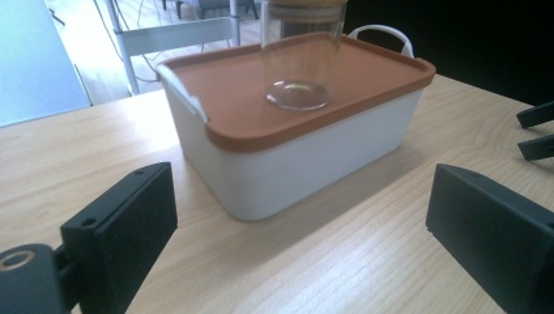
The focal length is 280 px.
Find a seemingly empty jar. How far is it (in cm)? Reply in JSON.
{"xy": [301, 55], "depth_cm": 21.1}
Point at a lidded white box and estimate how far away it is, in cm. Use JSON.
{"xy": [307, 157], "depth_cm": 23.9}
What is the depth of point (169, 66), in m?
0.291
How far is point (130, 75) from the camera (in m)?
1.714
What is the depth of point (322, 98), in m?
0.239
